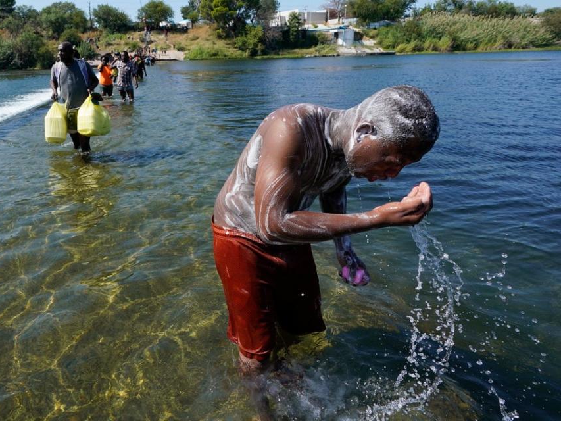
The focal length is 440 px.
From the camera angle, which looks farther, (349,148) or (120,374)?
(120,374)

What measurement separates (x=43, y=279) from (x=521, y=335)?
4.63 metres

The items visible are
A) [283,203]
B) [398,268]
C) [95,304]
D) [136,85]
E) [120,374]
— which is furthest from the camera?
[136,85]

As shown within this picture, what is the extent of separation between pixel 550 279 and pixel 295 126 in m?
4.16

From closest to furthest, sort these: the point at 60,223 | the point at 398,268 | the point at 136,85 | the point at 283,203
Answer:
the point at 283,203
the point at 398,268
the point at 60,223
the point at 136,85

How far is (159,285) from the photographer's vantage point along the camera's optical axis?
4512 mm

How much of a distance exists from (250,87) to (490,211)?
21.5m

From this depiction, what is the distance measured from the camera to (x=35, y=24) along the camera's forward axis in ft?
257

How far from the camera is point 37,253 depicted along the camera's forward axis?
5.06 m

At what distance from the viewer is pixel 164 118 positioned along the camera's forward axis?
1486 cm

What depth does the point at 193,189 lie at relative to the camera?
7442mm

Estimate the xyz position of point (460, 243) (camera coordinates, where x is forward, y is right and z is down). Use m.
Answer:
(5.72, 2.34, 0.42)

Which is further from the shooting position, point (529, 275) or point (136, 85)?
point (136, 85)

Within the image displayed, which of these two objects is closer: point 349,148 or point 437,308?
point 349,148

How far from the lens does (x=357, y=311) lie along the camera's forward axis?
165 inches

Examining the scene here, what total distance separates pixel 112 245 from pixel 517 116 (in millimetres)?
14308

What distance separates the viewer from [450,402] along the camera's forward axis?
3.11m

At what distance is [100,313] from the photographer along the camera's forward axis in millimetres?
4034

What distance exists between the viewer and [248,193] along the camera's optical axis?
232cm

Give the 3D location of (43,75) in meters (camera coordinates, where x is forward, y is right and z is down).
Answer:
(40.97, -21.84, -12.44)

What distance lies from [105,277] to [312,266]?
279 centimetres

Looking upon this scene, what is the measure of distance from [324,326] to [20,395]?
2191 mm

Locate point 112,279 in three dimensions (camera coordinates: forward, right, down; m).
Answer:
(4.57, -1.73, 0.71)
